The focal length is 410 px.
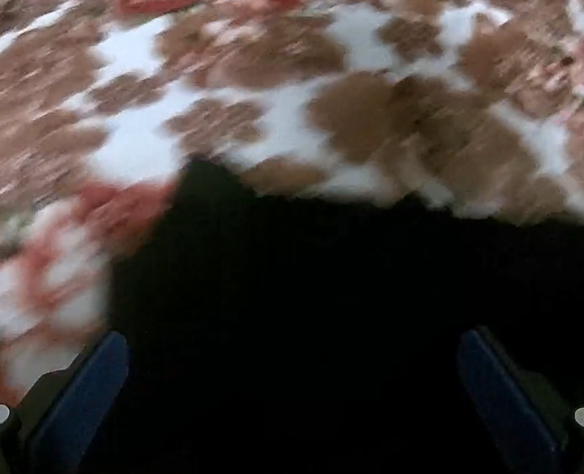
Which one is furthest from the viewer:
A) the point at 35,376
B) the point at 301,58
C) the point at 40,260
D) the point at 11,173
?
the point at 301,58

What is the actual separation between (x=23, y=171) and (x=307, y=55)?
303mm

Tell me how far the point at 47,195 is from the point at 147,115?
0.383ft

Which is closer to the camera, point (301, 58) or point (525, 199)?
point (525, 199)

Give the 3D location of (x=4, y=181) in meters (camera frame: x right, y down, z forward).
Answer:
(-0.247, -0.045, 0.287)

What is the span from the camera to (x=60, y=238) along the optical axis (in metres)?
0.250

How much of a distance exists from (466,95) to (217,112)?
260mm

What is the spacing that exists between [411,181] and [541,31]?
16.03 inches

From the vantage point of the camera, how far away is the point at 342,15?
450 millimetres

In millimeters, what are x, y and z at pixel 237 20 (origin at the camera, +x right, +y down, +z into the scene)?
(-64, -253, 429)

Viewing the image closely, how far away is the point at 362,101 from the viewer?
0.365m

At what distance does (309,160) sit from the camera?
30.7 centimetres

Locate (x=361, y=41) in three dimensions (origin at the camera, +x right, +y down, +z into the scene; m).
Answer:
(0.081, -0.224, 0.429)

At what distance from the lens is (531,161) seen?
1.067ft

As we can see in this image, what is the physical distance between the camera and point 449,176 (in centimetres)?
30.5

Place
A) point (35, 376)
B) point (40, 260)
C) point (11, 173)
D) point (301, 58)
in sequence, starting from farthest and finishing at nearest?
point (301, 58) > point (11, 173) > point (40, 260) > point (35, 376)

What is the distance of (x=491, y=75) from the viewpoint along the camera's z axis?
1.370ft

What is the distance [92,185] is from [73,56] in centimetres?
23.4

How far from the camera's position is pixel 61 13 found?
44.7 cm

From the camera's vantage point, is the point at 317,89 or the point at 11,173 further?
the point at 317,89

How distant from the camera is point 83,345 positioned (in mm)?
204

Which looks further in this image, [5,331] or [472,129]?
[472,129]

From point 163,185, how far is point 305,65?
20.9 cm
